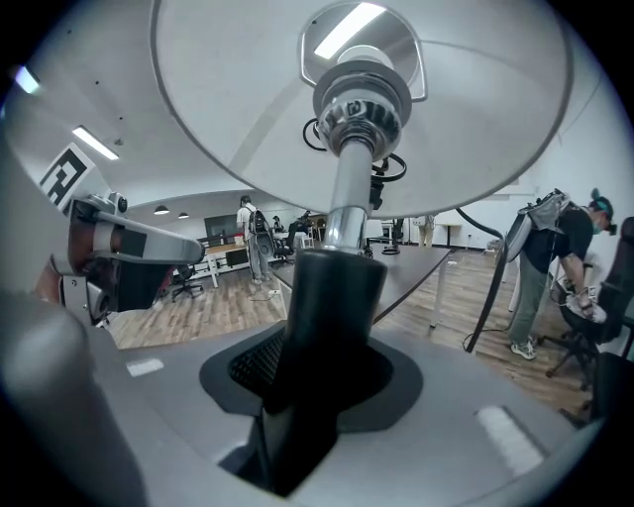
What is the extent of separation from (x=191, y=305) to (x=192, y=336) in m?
0.856

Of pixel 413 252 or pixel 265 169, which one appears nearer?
pixel 265 169

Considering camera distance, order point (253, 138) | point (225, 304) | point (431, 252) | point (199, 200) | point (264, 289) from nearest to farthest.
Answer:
point (253, 138)
point (431, 252)
point (225, 304)
point (264, 289)
point (199, 200)

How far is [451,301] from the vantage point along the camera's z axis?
136.0cm

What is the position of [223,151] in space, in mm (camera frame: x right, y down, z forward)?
(-88, -95, 111)

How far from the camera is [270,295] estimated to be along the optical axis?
211.9 cm

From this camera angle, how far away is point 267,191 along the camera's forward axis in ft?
0.470

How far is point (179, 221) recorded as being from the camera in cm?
303.7

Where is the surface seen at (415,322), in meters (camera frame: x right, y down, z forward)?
(0.955, 0.675, 1.226)

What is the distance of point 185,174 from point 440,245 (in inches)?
245.16

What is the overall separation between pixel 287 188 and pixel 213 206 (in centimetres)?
442.1

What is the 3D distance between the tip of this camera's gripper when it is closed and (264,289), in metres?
2.451

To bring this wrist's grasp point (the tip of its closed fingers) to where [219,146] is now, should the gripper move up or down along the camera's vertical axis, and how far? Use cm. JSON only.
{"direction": "up", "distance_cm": 15.2}

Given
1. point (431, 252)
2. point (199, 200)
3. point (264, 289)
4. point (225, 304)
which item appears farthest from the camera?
point (199, 200)

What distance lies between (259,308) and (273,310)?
0.224m

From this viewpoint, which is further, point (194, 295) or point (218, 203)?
point (218, 203)

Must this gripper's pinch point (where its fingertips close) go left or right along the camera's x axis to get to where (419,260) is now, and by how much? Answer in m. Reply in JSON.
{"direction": "right", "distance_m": 0.631}

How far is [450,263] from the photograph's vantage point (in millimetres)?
2332

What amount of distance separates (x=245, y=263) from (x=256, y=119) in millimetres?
3888

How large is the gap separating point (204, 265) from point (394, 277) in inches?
145.05

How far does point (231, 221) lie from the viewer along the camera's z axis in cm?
370.4

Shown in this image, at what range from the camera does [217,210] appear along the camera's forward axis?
3.510 meters

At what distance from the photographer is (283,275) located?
0.875 metres

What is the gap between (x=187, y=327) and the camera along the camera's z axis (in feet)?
4.411

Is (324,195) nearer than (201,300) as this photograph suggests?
Yes

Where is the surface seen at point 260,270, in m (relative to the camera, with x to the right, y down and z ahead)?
(-1.057, 0.337, 2.678)

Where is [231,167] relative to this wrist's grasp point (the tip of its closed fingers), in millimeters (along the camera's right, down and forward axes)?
(-76, -135, 16)
